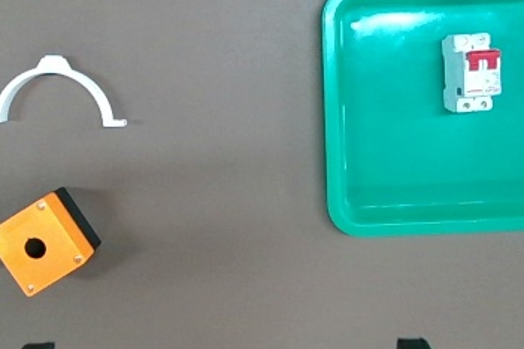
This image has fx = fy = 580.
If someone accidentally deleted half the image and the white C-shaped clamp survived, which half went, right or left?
Right.

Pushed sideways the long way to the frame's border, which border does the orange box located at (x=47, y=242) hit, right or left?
Right.

